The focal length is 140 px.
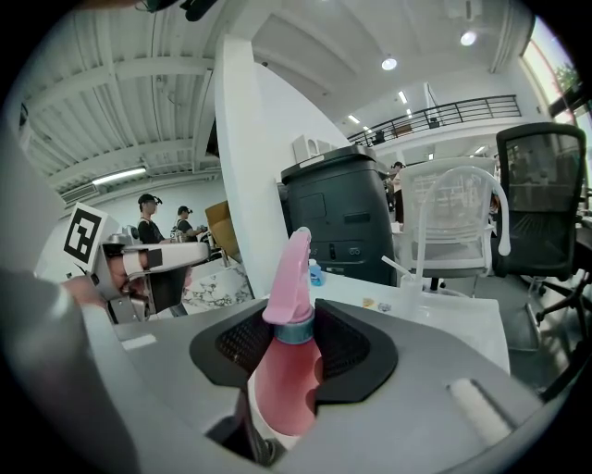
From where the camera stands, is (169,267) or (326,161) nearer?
(169,267)

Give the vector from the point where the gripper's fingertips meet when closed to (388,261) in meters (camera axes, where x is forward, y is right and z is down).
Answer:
(0.200, 0.235, 0.018)

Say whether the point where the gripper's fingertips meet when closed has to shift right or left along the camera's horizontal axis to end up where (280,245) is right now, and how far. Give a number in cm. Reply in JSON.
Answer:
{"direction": "left", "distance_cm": 8.0}

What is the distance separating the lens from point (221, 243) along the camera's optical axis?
1.628 m

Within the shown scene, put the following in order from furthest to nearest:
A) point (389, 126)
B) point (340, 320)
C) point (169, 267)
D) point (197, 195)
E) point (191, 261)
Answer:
1. point (389, 126)
2. point (197, 195)
3. point (191, 261)
4. point (169, 267)
5. point (340, 320)

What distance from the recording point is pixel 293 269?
0.096 meters

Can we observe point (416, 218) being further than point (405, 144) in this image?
No

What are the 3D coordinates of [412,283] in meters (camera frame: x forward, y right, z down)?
(0.260, 0.270, 0.119)

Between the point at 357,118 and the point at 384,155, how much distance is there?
2001 millimetres

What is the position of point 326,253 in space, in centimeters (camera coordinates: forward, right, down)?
(73.3, 16.0, 10.9)

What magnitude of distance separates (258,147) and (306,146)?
144.7 centimetres

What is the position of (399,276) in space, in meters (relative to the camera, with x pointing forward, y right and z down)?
(0.654, 0.571, 0.242)

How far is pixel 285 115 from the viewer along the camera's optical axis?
1.804 metres

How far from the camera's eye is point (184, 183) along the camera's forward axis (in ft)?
10.346

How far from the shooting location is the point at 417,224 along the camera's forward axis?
0.542 meters

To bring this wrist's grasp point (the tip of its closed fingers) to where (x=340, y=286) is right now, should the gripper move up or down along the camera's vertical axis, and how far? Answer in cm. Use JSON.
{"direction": "down", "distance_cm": 14.5}

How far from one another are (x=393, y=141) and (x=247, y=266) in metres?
5.946

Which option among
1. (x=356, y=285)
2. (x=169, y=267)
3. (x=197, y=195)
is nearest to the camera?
(x=169, y=267)

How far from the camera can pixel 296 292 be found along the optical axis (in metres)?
0.084

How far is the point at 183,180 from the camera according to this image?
9.911 ft

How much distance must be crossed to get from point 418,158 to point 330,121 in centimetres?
360.5

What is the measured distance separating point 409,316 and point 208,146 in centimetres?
345.4

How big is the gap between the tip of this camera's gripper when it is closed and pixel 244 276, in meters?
0.942

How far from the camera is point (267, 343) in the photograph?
9.5 cm

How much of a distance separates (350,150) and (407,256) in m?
0.573

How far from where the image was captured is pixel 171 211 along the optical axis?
296.8 centimetres

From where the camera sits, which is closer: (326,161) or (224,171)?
(326,161)
